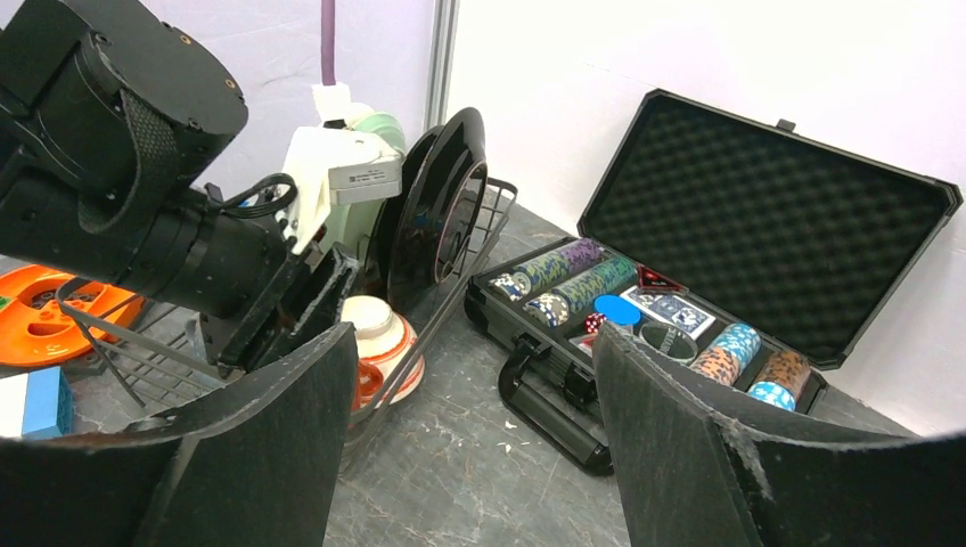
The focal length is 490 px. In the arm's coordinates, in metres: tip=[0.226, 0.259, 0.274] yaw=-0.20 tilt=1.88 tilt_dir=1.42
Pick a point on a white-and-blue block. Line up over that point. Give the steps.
White-and-blue block: at (34, 392)
Going straight down, the gripper lands: below the image
Gap right in the image ≈ -0.303 m
Gap up in the image ≈ 0.145 m
Image right, in the arm's axes = (cos(yaw), sin(yaw)) = (cos(-0.20), sin(-0.20)) = (0.980, -0.199)
Image up, in the arm's axes = (-sin(yaw), cos(yaw)) = (0.199, 0.980)
Move = gap right * image right + gap up * image up = -0.303 * (0.980, -0.199) + 0.145 * (0.199, 0.980) = (-0.268, 0.202) m
New position = tip + move = (0.226, 0.259) + (-0.268, 0.202) = (-0.042, 0.461) m
Distance to move = sqrt((-0.268)^2 + 0.202^2) = 0.336 m
Already lined up (within 0.02 m)? 0.336 >= 0.02, so no
